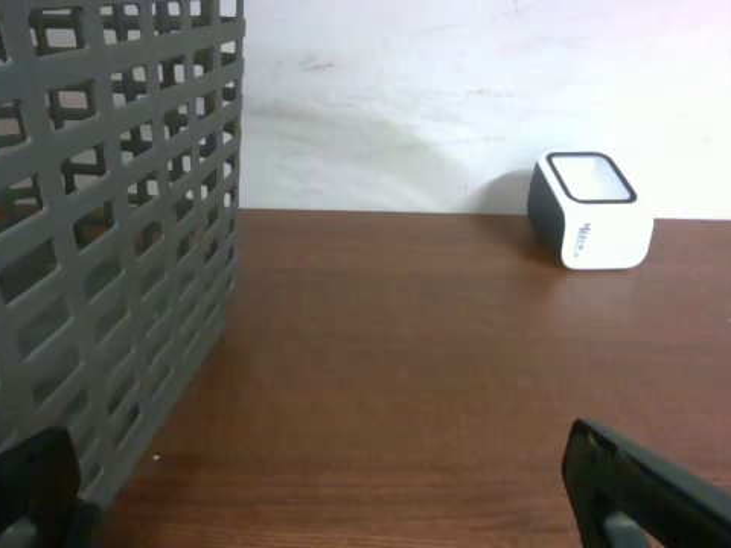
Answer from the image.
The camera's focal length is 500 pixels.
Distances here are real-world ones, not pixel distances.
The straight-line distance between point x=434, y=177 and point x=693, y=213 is 32.8 centimeters.
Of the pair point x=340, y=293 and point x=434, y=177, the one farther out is point x=434, y=177.
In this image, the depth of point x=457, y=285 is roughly 48.7 centimeters.
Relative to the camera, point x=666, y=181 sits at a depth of 62.6 centimeters.
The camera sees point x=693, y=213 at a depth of 64.8 centimeters.
